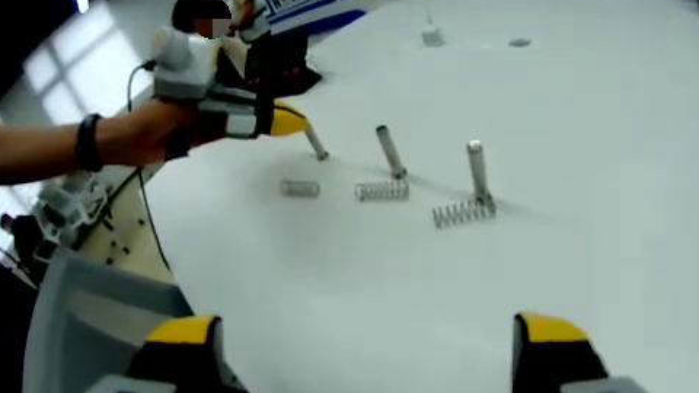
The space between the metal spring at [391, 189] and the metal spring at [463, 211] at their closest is 3.8 centimetres.
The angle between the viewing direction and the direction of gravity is 51°.
